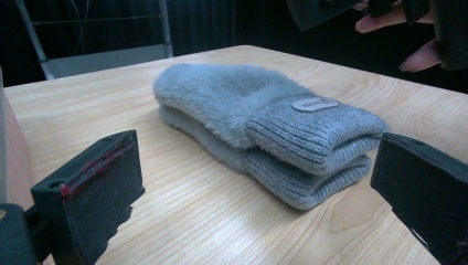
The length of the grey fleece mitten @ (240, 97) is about 19.1 centimeters.
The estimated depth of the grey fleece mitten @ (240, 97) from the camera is 19.7 centimeters.
